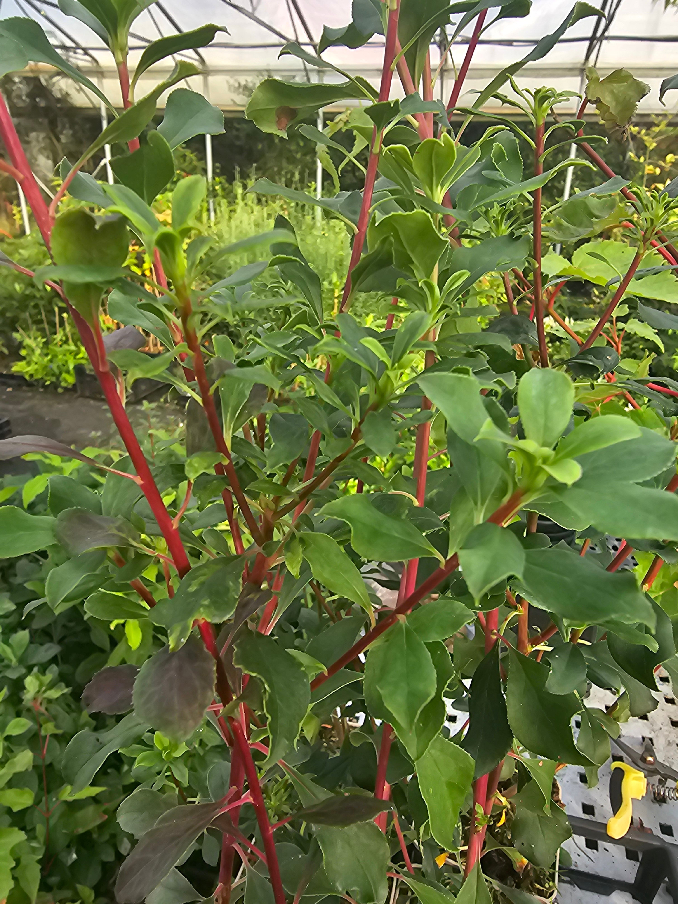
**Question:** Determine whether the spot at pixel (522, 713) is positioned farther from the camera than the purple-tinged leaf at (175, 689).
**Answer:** Yep

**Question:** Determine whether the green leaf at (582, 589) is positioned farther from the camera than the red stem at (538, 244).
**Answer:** Nope

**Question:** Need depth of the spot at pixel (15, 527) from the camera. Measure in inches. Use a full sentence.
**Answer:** The spot at pixel (15, 527) lies at roughly 16.4 inches from the camera.

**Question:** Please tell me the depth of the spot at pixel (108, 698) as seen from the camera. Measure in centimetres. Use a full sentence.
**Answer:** Along the camera's viewing axis, the spot at pixel (108, 698) is 50.5 centimetres out.

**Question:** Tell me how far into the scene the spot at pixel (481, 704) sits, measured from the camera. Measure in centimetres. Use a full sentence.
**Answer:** The distance from the camera to the spot at pixel (481, 704) is 48.4 centimetres.

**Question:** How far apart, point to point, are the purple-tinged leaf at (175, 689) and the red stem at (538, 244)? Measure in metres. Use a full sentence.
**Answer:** Measured point to point, the purple-tinged leaf at (175, 689) and the red stem at (538, 244) are 0.408 metres apart.

